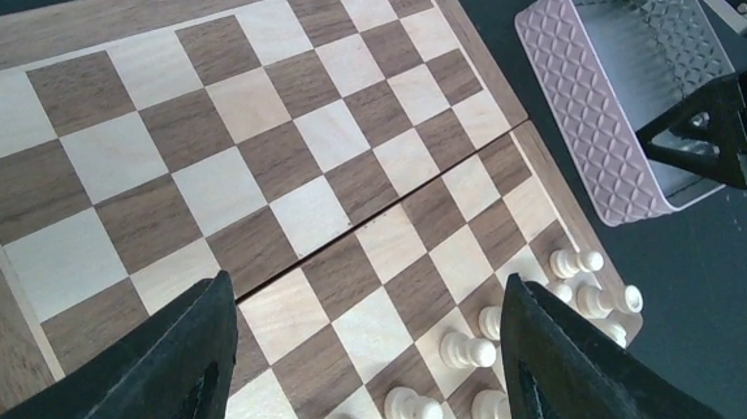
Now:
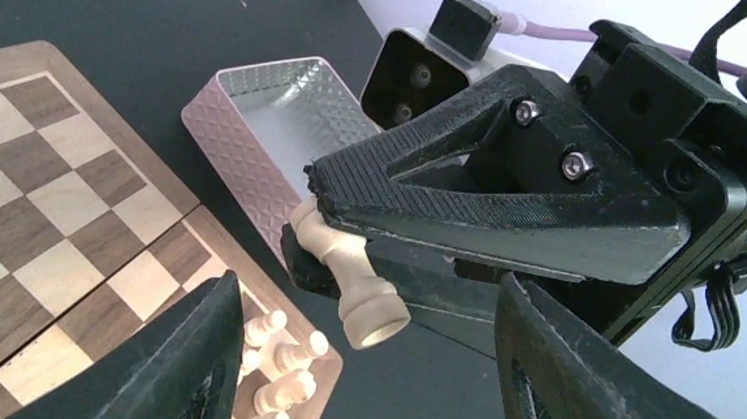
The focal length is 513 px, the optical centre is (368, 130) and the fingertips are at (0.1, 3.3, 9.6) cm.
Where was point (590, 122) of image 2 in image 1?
out of view
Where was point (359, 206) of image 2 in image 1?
out of view
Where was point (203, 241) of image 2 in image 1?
[526, 157]
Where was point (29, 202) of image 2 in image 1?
[389, 87]
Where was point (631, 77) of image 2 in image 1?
out of view
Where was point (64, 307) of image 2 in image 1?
[407, 190]
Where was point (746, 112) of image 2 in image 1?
out of view
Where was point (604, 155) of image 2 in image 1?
out of view
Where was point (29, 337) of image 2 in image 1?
[380, 209]
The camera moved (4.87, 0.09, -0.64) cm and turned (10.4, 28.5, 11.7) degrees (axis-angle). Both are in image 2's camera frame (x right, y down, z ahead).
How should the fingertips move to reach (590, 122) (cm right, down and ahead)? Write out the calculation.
In image 1: out of view, so can't triangulate
Estimated depth ≈ 13.7 cm
Right of the camera = (x - centre x) · depth / focal length = (590 - 368) · 13.7 / 513 = 5.9 cm
Down from the camera = (y - centre y) · depth / focal length = (122 - 130) · 13.7 / 513 = -0.2 cm
From the fingertips = (right, down, depth) - fingertips = (5.9, -0.2, 13.7) - (0.1, 3.3, 9.6) = (5.8, -3.5, 4.1) cm
Would closing now pinch that exact spot? no
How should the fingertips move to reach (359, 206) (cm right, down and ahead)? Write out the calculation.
In image 1: out of view, so can't triangulate
Estimated depth ≈ 10.4 cm
Right of the camera = (x - centre x) · depth / focal length = (359 - 368) · 10.4 / 513 = -0.2 cm
Down from the camera = (y - centre y) · depth / focal length = (206 - 130) · 10.4 / 513 = 1.5 cm
From the fingertips = (right, down, depth) - fingertips = (-0.2, 1.5, 10.4) - (0.1, 3.3, 9.6) = (-0.3, -1.8, 0.8) cm
Would closing now pinch that exact spot? no
